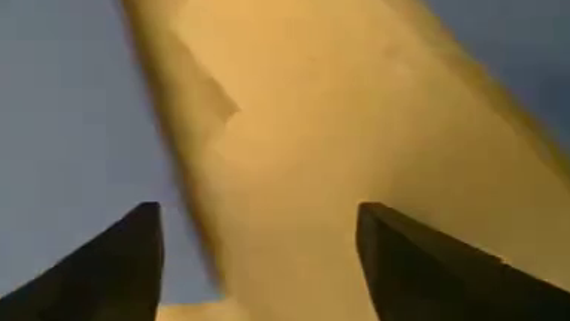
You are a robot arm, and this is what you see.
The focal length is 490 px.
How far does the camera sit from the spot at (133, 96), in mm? About 139mm
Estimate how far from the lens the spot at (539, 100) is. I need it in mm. About 98mm
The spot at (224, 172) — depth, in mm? About 131mm
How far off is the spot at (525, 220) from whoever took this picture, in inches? About 4.1in
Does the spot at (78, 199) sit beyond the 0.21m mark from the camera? No
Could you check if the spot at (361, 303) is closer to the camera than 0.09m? No
